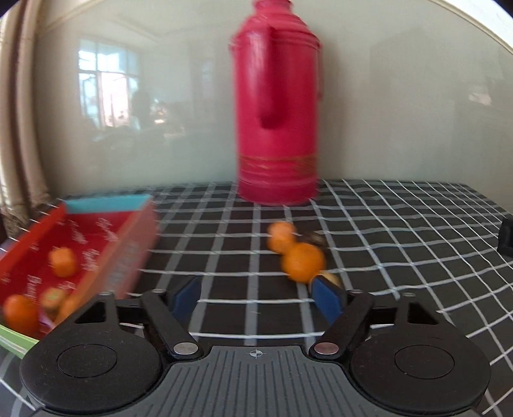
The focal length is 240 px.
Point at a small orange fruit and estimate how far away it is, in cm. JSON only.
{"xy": [303, 261], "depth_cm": 20.8}
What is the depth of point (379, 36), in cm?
35.7
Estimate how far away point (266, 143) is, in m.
0.344
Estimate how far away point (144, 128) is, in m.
0.466
